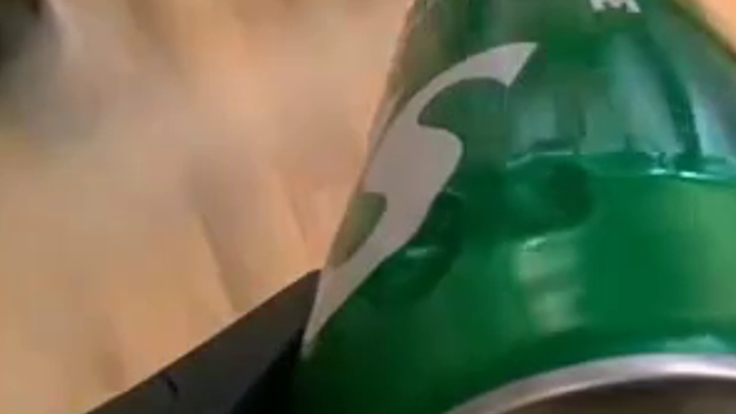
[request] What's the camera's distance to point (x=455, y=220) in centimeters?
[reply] Point (x=455, y=220) lies at roughly 7.5 centimeters from the camera.
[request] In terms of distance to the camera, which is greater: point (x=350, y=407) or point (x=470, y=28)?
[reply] In terms of distance to the camera, between point (x=350, y=407) and point (x=470, y=28) the larger belongs to point (x=470, y=28).
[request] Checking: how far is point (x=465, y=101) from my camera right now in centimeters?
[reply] The distance between the camera and point (x=465, y=101) comes out to 9.1 centimeters.
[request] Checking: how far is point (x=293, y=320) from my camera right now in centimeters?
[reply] The estimated depth of point (x=293, y=320) from the camera is 9.1 centimeters.
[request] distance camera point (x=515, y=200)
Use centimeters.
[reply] The estimated depth of point (x=515, y=200) from the camera is 7.3 centimeters.
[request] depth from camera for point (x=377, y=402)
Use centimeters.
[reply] In this image, the depth of point (x=377, y=402) is roughly 7.2 centimeters.
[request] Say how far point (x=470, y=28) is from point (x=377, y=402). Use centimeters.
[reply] Measured point to point, point (x=470, y=28) and point (x=377, y=402) are 5.4 centimeters apart.
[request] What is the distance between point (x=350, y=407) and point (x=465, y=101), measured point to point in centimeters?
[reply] The distance from point (x=350, y=407) to point (x=465, y=101) is 3.7 centimeters.
